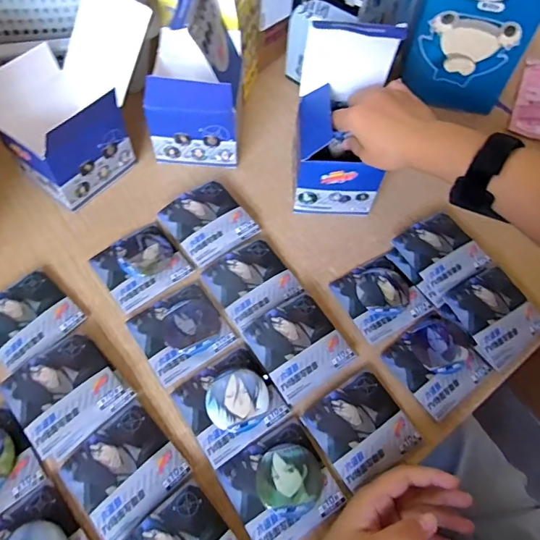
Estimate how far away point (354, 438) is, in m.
0.40
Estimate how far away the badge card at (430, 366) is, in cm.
43.9
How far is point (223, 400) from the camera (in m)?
0.40
